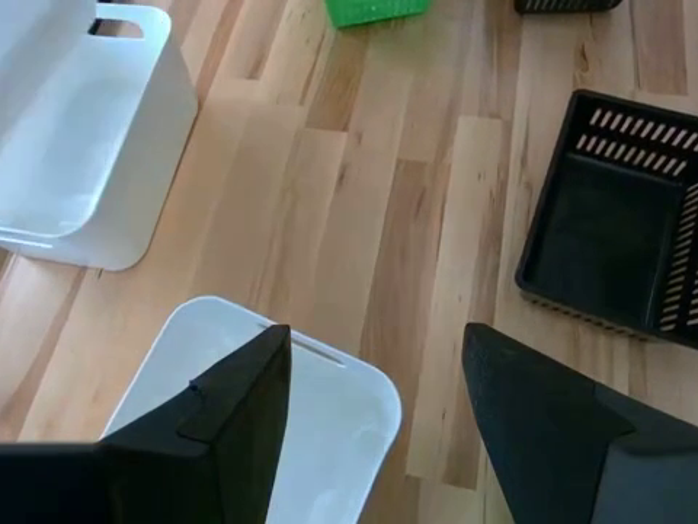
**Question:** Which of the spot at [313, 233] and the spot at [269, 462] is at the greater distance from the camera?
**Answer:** spot at [313, 233]

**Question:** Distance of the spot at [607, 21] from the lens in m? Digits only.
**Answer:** 0.411

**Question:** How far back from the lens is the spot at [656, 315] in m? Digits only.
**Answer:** 0.315

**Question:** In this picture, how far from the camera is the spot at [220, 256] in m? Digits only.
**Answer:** 0.362

